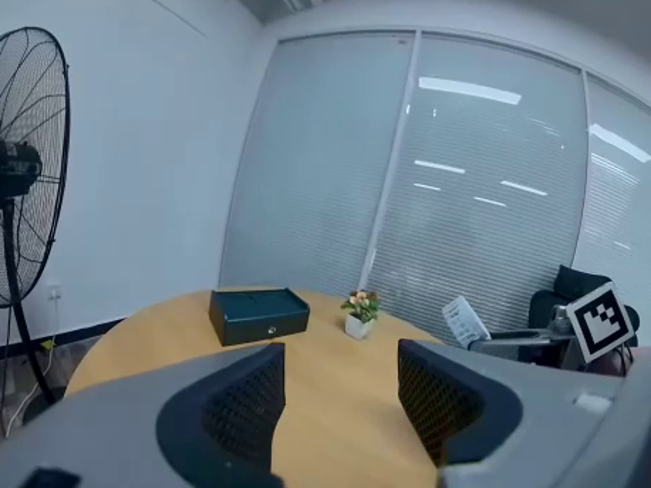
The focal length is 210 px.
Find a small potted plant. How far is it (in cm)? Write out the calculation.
Pixel: (363, 303)
Edges: (357, 292), (365, 334)
Size in pixels = sqrt((365 - 357)**2 + (334 - 292)**2) = 43 px
True size ~ 13.3 cm
Distance = focal length * true size / size in pixels = 210 * 13.3 / 43 = 65.0 cm
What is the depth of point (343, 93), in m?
1.252
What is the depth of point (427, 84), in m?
1.090
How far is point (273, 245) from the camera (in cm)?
139.6
